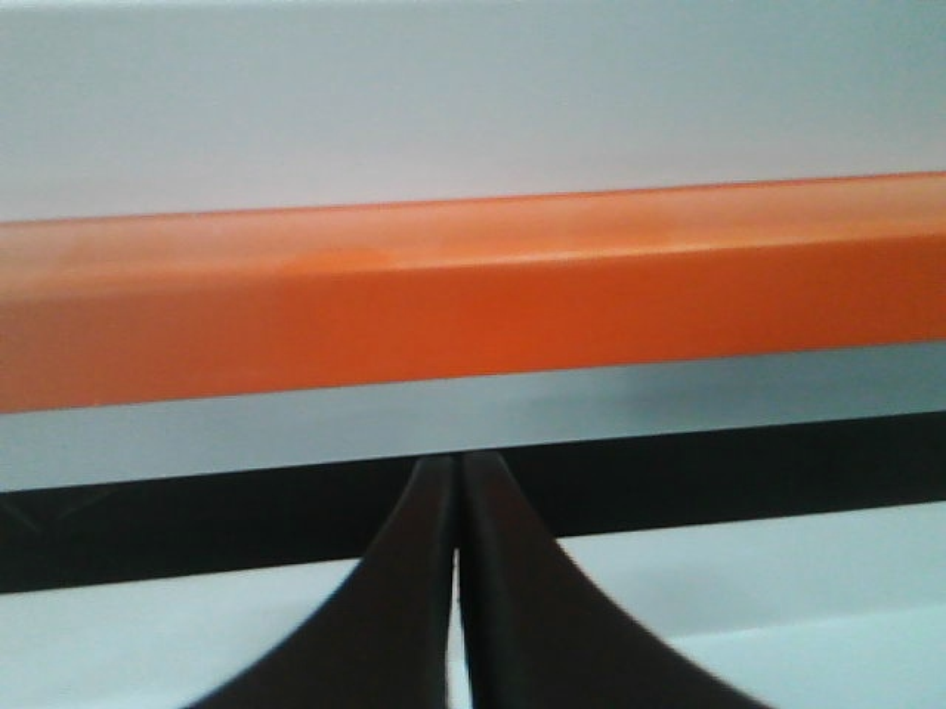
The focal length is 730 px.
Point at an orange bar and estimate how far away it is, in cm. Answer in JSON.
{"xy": [179, 306], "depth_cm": 12.5}
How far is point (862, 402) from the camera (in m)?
0.184
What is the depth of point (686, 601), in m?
0.182
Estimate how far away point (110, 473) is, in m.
0.172
